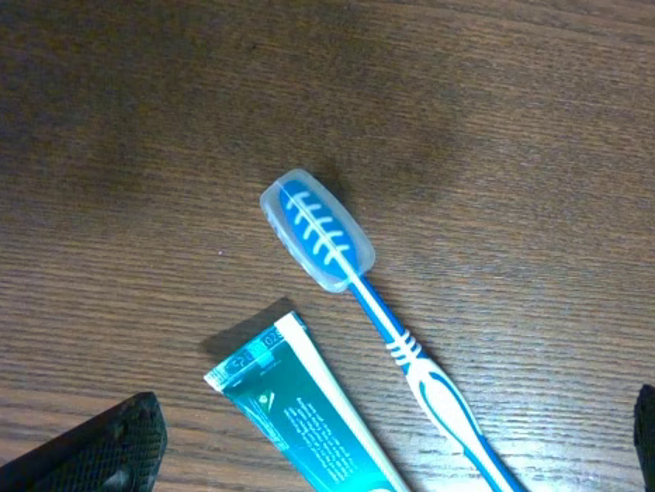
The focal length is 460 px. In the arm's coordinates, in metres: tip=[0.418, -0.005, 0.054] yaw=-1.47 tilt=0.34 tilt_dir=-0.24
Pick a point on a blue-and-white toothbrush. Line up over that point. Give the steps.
Blue-and-white toothbrush: at (319, 232)
Spot straight below the gripper: (362, 334)
Error right in the image ≈ -0.012 m
Error up in the image ≈ 0.035 m
Image right, in the arm's axes = (cos(yaw), sin(yaw)) = (cos(-1.47), sin(-1.47)) = (0.101, -0.995)
Image up, in the arm's axes = (-sin(yaw), cos(yaw)) = (0.995, 0.101)
Move = error right × image right + error up × image up = -0.012 × (0.101, -0.995) + 0.035 × (0.995, 0.101) = (0.034, 0.015) m
Goal = tip + move = (0.418, -0.005) + (0.034, 0.015) = (0.452, 0.010) m
Length of the move = √(0.034² + 0.015²) = 0.037 m
Already lined up (within 0.02 m)? 0.037 ≥ 0.02, so no
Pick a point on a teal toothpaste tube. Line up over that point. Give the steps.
Teal toothpaste tube: at (276, 380)
Spot straight below the gripper: (362, 334)
Error right in the image ≈ -0.027 m
Error up in the image ≈ -0.012 m
Image right, in the arm's axes = (cos(yaw), sin(yaw)) = (cos(-1.47), sin(-1.47)) = (0.101, -0.995)
Image up, in the arm's axes = (-sin(yaw), cos(yaw)) = (0.995, 0.101)
Move = error right × image right + error up × image up = -0.027 × (0.101, -0.995) + (-0.012) × (0.995, 0.101) = (-0.015, 0.026) m
Goal = tip + move = (0.418, -0.005) + (-0.015, 0.026) = (0.403, 0.021) m
Length of the move = √((-0.015)² + 0.026²) = 0.030 m
Already lined up (within 0.02 m)? 0.030 ≥ 0.02, so no
